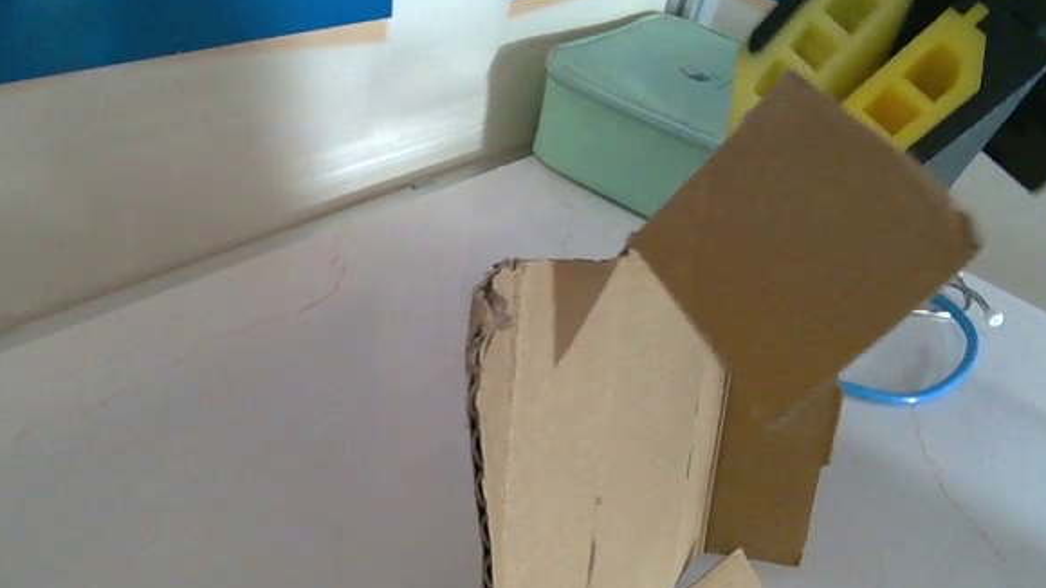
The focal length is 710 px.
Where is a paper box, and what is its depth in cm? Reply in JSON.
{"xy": [588, 486], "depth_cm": 15.4}
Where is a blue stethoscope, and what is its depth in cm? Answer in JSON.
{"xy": [933, 392], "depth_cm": 49.4}
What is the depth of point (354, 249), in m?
0.529
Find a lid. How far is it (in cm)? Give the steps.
Position in the image: (850, 238)
Endpoints: (716, 153), (881, 337)
Size in the image = √((881 - 716)² + (337 - 153)²) = 247 px
Real size ≈ 4.4 cm
Depth = focal length · real size / size in the image = 710 · 4.4 / 247 = 12.6 cm
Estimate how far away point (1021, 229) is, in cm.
64.6
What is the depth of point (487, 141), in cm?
68.0
